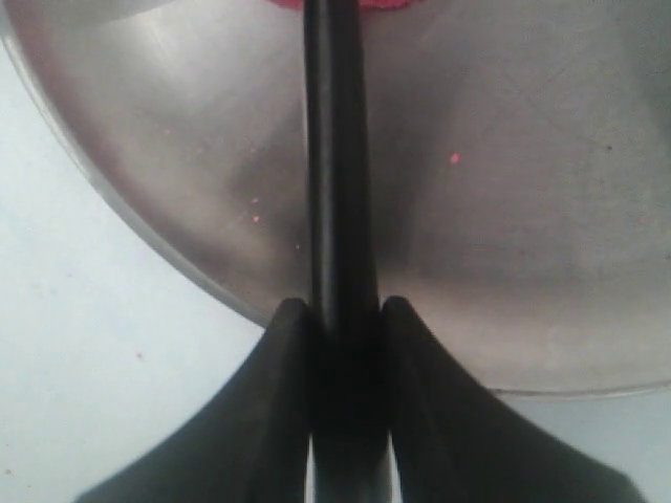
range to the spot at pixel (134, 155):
13.1 centimetres
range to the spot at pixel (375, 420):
7.4 centimetres
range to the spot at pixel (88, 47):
12.7 centimetres
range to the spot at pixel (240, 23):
12.8 centimetres
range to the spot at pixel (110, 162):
13.0 centimetres
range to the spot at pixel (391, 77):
12.8 centimetres
